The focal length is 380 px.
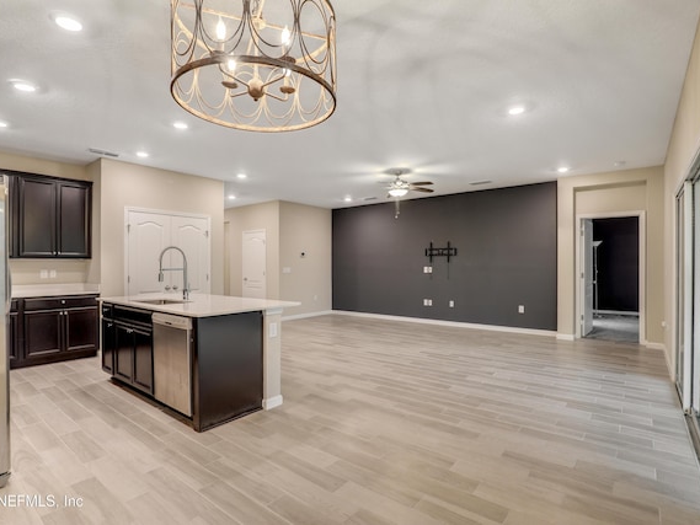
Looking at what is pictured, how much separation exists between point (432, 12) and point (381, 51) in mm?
475

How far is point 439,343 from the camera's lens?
6.23m

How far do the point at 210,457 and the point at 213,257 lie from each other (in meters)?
4.48

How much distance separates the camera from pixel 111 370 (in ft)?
13.3

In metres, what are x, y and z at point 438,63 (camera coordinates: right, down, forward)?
(0.66, -1.50, 2.87)

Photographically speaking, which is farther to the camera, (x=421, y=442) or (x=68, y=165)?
(x=68, y=165)

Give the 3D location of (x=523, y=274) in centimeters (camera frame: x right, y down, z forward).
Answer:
(326, 23, 723)

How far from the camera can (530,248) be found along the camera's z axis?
716 cm

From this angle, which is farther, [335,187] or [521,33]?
[335,187]

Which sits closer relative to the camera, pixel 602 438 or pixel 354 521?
pixel 354 521

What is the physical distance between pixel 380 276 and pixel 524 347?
386 cm

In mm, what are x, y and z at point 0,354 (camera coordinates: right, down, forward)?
(-2081, 549, 2203)

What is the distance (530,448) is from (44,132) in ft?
18.8

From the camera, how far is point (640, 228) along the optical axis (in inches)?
242

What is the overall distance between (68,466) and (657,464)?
3.82 meters

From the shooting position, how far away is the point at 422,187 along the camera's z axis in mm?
6392

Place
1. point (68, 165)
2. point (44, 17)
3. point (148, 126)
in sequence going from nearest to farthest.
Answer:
point (44, 17) → point (148, 126) → point (68, 165)

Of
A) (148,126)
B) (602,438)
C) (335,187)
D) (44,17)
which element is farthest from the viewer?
(335,187)

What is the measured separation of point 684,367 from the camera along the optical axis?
3.46 metres

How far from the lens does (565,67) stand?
2.94 meters

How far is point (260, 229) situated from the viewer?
9080 millimetres

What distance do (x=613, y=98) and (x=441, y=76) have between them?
171cm

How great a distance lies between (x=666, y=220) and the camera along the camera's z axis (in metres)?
5.14
